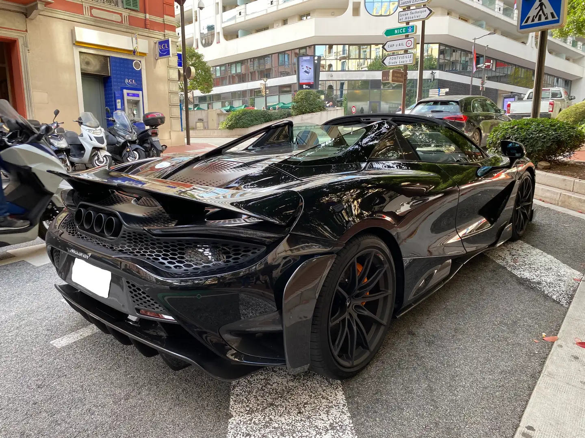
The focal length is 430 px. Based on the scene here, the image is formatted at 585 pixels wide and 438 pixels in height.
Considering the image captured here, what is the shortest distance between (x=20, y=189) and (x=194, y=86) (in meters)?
36.3

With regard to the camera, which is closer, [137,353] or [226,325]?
[226,325]

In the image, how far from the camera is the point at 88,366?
87.5 inches

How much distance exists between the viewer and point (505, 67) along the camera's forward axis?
47.9 meters

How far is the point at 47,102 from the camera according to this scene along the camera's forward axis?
1309cm

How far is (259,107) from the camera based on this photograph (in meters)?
45.0

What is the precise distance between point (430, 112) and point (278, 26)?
1407 inches

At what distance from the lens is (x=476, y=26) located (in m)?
40.4

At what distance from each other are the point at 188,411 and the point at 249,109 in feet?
103

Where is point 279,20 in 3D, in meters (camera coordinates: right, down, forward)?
(-1.34, -20.27, 43.53)

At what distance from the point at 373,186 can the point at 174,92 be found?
656 inches

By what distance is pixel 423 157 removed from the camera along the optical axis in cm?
298

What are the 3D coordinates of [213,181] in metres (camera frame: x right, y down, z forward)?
(-0.41, -0.19, 2.21)

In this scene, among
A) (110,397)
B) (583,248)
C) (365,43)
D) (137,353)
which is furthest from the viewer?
(365,43)

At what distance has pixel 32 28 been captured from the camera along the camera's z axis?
12.6m

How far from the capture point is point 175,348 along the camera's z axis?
1.72 m

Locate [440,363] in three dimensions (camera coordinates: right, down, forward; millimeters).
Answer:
(785, 766, 2264)

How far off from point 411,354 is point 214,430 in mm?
1136

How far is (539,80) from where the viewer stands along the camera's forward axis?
767cm

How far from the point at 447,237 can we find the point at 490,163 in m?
1.18

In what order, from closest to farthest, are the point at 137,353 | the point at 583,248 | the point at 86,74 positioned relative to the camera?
the point at 137,353, the point at 583,248, the point at 86,74

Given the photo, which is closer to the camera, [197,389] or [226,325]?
[226,325]
